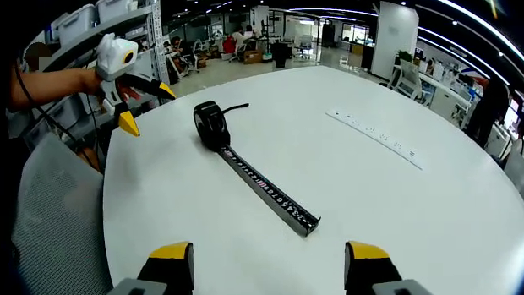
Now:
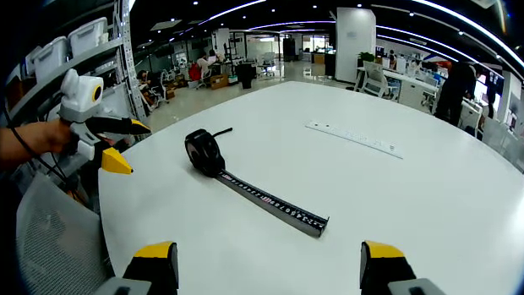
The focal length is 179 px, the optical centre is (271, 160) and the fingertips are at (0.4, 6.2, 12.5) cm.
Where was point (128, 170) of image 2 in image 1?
[136, 134]
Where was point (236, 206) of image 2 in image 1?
[231, 186]
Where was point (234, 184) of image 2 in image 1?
[234, 162]
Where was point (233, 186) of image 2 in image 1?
[233, 163]
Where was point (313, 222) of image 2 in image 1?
[303, 219]
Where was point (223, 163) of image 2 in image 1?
[228, 138]
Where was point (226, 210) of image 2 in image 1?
[221, 189]
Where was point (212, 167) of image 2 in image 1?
[215, 141]
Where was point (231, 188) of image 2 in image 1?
[231, 165]
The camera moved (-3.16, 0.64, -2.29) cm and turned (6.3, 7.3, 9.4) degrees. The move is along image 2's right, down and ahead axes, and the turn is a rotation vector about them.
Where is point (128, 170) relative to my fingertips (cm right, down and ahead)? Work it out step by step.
Same point in image 1: (136, 134)
Lens distortion: too large to triangulate
Depth ≈ 17.5 cm
Right of the camera ≈ -18.1 cm
Down from the camera ≈ 1.2 cm
Offset = (right, down, depth) - fingertips = (-18.1, 1.2, 17.5) - (0.4, 6.2, 12.5) = (-18.5, -5.0, 5.0) cm
If I closed now, would that point be between the fingertips? no
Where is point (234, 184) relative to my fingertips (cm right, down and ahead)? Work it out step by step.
Same point in image 1: (234, 162)
Lens distortion: small
Corrected for the turn = (234, 162) rotated by (-6.3, -7.3, -9.4) degrees = (212, 190)
Disparity in x = 212 - 234 = -22 px
Pixels from centre = 212 - 271 = -59 px
Depth = (focal length * move right - pixels from centre * move ahead) / disparity = (179 * (-3.16) - (-59) * (-2.29)) / (-22) = (-565.64 - 135.11) / (-22) = -700.75 / (-22) = 31.9 cm
Right of the camera ≈ -6.7 cm
Down from the camera ≈ 4.4 cm
Offset = (right, down, depth) - fingertips = (-6.7, 4.4, 31.9) - (0.4, 6.2, 12.5) = (-7.1, -1.8, 19.4) cm
If I closed now, would that point be between the fingertips? no
